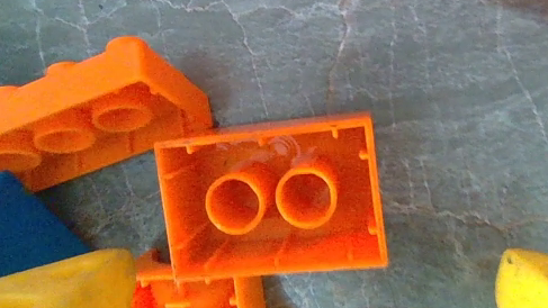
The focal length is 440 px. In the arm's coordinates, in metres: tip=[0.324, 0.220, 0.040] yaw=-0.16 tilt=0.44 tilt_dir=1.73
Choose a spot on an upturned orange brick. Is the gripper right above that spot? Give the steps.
Upturned orange brick: at (271, 210)
Going straight down, the gripper lands at: (316, 270)
Gap right in the image: about -0.012 m
Gap up in the image: about 0.010 m
Image right, in the arm's axes = (cos(yaw), sin(yaw)) = (cos(-0.16), sin(-0.16)) = (0.987, -0.159)
Image up, in the arm's axes = (-sin(yaw), cos(yaw)) = (0.159, 0.987)
Move = gap right * image right + gap up * image up = -0.012 * (0.987, -0.159) + 0.010 * (0.159, 0.987) = (-0.010, 0.012) m
New position = tip + move = (0.324, 0.220) + (-0.010, 0.012) = (0.314, 0.232) m
Distance to move = sqrt((-0.010)^2 + 0.012^2) = 0.016 m
Lined up (within 0.02 m)? 0.016 < 0.02, so yes
